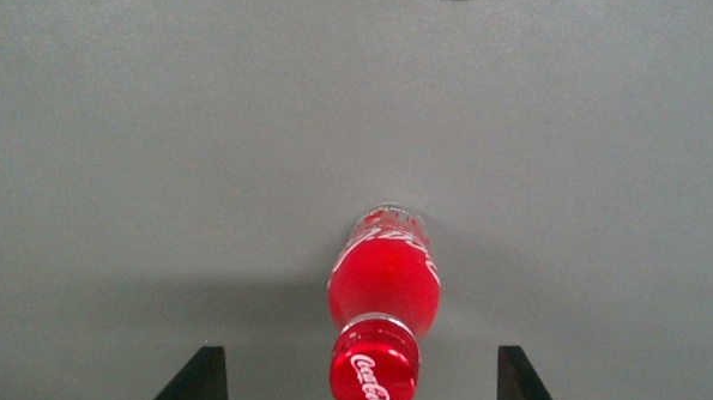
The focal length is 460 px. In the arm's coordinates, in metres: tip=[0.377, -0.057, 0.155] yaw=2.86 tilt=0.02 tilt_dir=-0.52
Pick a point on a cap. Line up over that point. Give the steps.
Cap: pixel (373, 383)
Spot straight below the gripper: (356, 355)
Offset right in the image ~ 0.006 m
Offset up in the image ~ 0.003 m
Image right, in the arm's axes = (cos(yaw), sin(yaw)) = (cos(2.86), sin(2.86)) = (-0.961, 0.278)
Image up, in the arm's axes = (-sin(yaw), cos(yaw)) = (-0.278, -0.961)
Move = offset right * image right + offset up * image up = 0.006 * (-0.961, 0.278) + 0.003 * (-0.278, -0.961) = (-0.007, -0.001) m
Target = tip + move = (0.377, -0.057) + (-0.007, -0.001) = (0.370, -0.058) m
Distance to move = sqrt((-0.007)**2 + (-0.001)**2) = 0.007 m
Lined up to begin with (within 0.02 m)? 0.007 < 0.02, so yes
